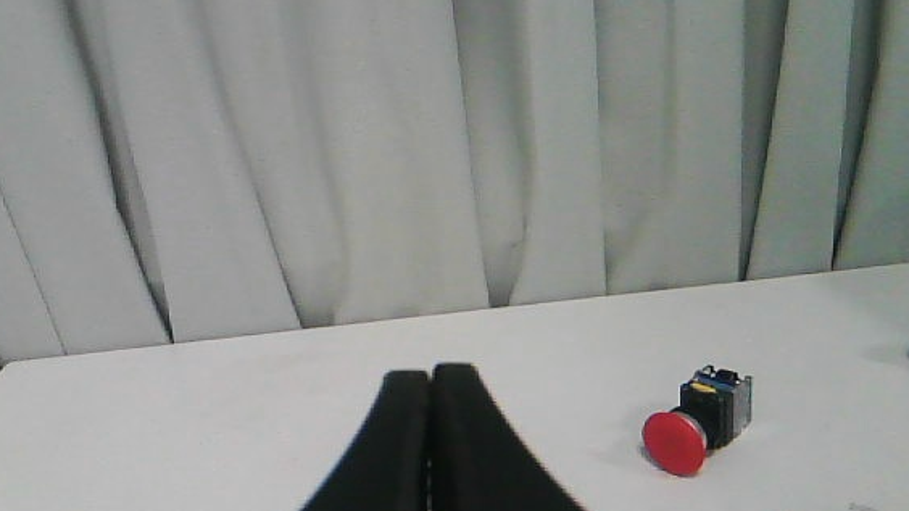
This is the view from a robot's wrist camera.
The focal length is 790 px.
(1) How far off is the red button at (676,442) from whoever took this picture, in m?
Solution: Approximately 0.475 m.
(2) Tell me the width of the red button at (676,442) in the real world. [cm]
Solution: Somewhere near 3.8 cm.
